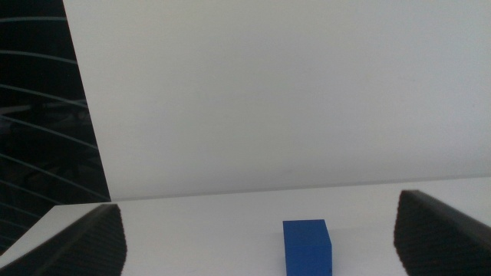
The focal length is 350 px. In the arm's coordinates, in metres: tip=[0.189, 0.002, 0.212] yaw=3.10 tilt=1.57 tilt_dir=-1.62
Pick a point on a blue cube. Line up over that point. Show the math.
Blue cube: at (307, 245)
Where the gripper would land: below the image
Error right in the image: about 0.056 m
Error up in the image: about 0.198 m
Image right, in the arm's axes = (cos(yaw), sin(yaw)) = (cos(3.10), sin(3.10)) = (-0.999, 0.042)
Image up, in the arm's axes = (-sin(yaw), cos(yaw)) = (-0.042, -0.999)
Move = error right * image right + error up * image up = 0.056 * (-0.999, 0.042) + 0.198 * (-0.042, -0.999) = (-0.064, -0.195) m
Target = tip + move = (0.189, 0.002) + (-0.064, -0.195) = (0.125, -0.193) m
Length of the move = sqrt((-0.064)^2 + (-0.195)^2) = 0.205 m
Lined up before moving (within 0.02 m)? 0.205 >= 0.02, so no
